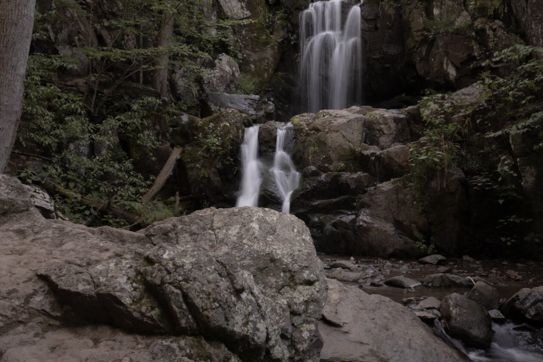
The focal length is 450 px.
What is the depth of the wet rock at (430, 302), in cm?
587.9
